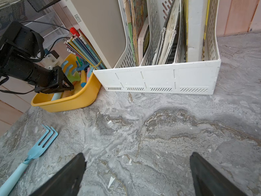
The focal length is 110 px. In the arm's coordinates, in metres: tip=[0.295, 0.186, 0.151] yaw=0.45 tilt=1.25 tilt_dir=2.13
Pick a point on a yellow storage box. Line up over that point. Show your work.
Yellow storage box: pixel (69, 103)
Going straight down, the gripper lands at: (165, 184)
Error right in the picture ≈ -0.275 m
Error up in the picture ≈ 0.206 m
Picture right, in the arm's axes = (cos(yaw), sin(yaw)) = (cos(0.45), sin(0.45)) = (0.900, 0.435)
Picture up, in the arm's axes = (-sin(yaw), cos(yaw)) = (-0.435, 0.900)
Move = error right × picture right + error up × picture up = -0.275 × (0.900, 0.435) + 0.206 × (-0.435, 0.900) = (-0.337, 0.066) m
New position = tip + move = (0.295, 0.186) + (-0.337, 0.066) = (-0.042, 0.252) m
Distance to move = √((-0.337)² + 0.066²) = 0.343 m
Lined up before the move (within 0.02 m)? 0.343 ≥ 0.02, so no
